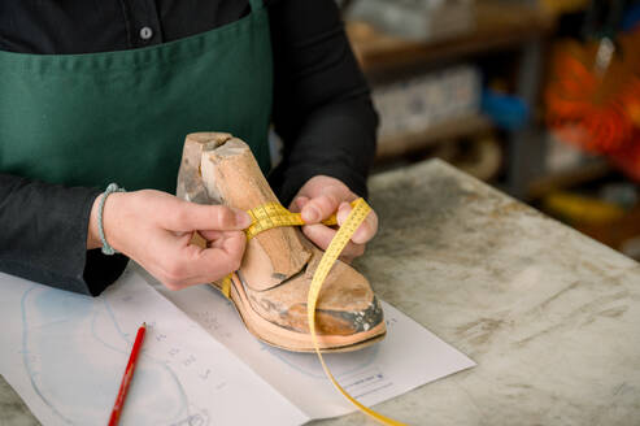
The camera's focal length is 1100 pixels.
- Distance from the wooden shoe last located at [277, 257] to point [61, 234]? I need it in millimeters.
- 211 mm.
- what's the real distance the wooden sole located at [296, 337] to the beaded bracelet located at [100, 217]
I need it in millimeters.
- 217 mm.
- What's the distance from my viewpoint to point [414, 251]? I need it in millimeters.
- 1200 mm.
- Which is closer: point [236, 95], the wooden sole?
- The wooden sole.
